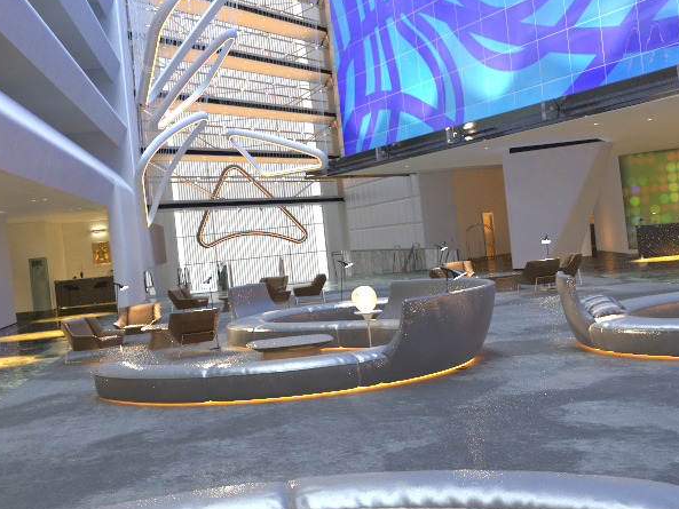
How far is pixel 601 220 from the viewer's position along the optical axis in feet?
142

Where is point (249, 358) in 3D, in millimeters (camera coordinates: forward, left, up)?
(15931, 1426, -1639)

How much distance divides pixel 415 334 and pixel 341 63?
31.4 metres

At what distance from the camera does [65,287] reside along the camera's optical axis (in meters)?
38.0

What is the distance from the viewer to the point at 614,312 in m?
13.4

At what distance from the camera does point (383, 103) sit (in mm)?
38979

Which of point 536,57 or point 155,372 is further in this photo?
point 536,57

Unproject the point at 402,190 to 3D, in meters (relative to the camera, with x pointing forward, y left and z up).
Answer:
(50.12, -3.05, 3.14)

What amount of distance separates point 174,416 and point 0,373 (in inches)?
291

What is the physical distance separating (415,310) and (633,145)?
27.7 m

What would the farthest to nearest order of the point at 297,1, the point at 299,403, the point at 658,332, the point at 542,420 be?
the point at 297,1 > the point at 658,332 > the point at 299,403 > the point at 542,420

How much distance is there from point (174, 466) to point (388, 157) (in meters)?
27.8

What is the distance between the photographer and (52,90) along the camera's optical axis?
93.4 feet

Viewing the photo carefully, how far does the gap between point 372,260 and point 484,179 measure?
29.9ft

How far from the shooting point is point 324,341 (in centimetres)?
1375

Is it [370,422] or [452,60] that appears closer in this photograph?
[370,422]

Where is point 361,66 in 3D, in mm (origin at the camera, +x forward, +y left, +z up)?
(40372, -846, 7447)

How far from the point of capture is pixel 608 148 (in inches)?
1365

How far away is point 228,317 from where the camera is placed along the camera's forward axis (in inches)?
996

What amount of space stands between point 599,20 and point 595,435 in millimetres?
20928

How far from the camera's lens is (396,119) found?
125 ft

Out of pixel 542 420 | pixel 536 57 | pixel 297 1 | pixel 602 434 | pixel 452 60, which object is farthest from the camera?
pixel 297 1

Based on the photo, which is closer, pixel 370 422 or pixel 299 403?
pixel 370 422
